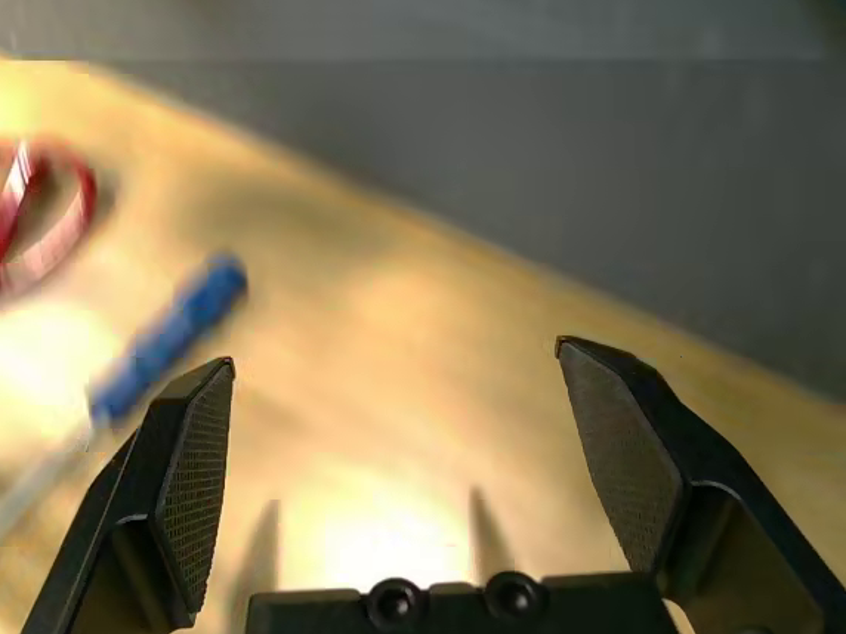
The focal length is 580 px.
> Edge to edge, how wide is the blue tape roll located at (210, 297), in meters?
Looks like 0.020 m.
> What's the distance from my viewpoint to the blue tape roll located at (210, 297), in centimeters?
27.2 cm, roughly.
